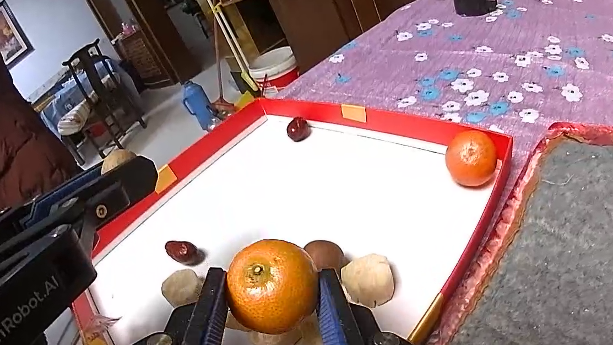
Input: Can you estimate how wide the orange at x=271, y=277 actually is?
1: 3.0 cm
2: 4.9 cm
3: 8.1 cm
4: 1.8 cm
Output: 1
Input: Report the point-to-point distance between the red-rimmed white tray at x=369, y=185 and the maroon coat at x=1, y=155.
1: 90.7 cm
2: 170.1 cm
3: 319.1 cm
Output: 1
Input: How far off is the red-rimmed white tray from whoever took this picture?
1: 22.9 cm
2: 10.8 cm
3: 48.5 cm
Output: 1
